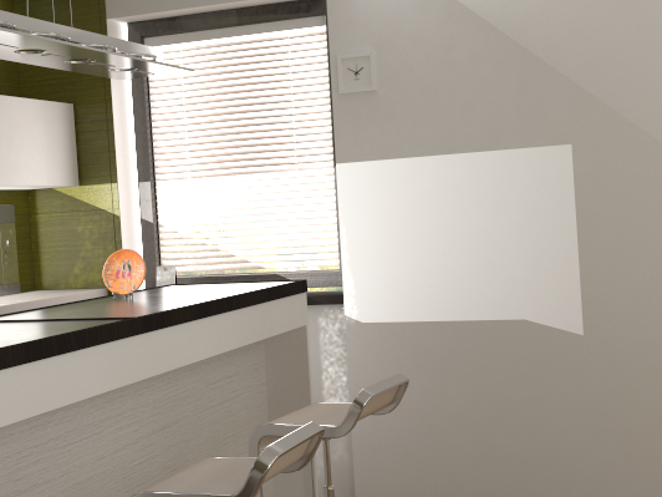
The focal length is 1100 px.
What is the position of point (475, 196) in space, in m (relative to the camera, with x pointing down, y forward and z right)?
(-0.24, 5.03, 0.66)

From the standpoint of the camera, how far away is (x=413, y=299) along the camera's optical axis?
5.15m

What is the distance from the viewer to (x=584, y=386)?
193 inches

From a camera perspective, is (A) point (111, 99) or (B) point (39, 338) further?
(A) point (111, 99)

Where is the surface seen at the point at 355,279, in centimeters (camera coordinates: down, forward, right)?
(15, 523, 11)

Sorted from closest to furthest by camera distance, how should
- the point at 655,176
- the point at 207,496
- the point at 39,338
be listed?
the point at 207,496 → the point at 39,338 → the point at 655,176

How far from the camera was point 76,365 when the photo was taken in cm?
305

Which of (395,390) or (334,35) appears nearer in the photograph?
(395,390)

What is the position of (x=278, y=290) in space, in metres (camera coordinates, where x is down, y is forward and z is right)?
(0.17, 4.46, -0.21)

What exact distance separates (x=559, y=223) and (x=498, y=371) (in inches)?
28.6

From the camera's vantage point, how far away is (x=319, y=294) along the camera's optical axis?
540cm

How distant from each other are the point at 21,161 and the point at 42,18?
95cm

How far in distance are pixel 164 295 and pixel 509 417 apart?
1.73 m

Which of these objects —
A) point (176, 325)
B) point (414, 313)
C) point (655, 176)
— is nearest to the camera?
point (176, 325)

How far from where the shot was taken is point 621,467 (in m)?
4.87

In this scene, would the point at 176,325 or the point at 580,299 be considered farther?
the point at 580,299

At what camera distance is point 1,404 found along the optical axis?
2729 millimetres

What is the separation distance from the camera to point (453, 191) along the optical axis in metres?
5.06

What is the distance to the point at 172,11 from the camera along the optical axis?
18.5ft

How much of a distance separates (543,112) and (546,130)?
8 cm

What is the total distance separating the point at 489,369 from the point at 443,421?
0.33 metres

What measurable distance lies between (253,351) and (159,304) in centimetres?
90

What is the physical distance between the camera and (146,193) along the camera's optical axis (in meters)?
5.88
